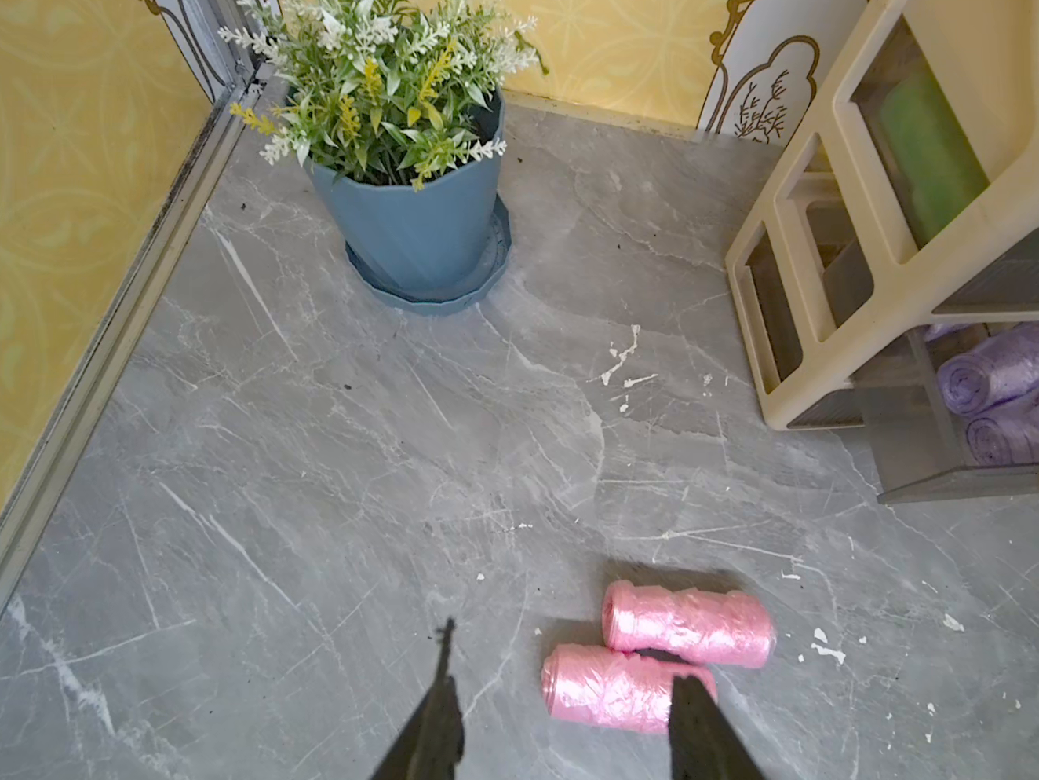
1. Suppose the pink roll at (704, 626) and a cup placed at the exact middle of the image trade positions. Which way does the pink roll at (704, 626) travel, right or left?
left
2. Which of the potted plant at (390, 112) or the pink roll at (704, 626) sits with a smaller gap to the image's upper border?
the potted plant
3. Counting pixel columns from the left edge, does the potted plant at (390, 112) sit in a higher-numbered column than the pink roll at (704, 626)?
no
